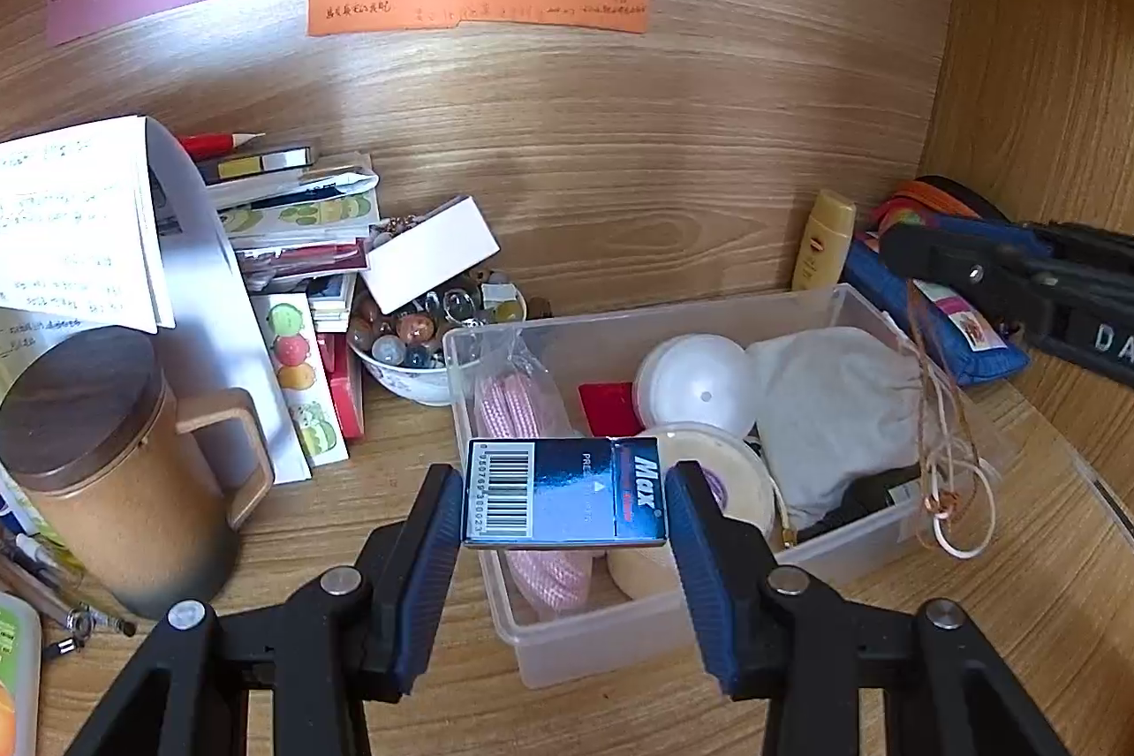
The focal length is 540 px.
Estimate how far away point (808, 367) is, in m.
0.254
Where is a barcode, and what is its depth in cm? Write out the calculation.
Location: (501, 477)
Edge pixels: (469, 490), (532, 493)
Span in pixels = √((532 − 469)² + (493 − 490)²) = 63 px
Real span ≈ 1.5 cm
Depth = focal length × real span / span in pixels = 540 × 1.5 / 63 = 12.9 cm
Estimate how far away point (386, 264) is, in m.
0.271
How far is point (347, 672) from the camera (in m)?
0.061
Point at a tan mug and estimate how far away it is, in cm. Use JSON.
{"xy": [117, 504], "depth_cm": 14.3}
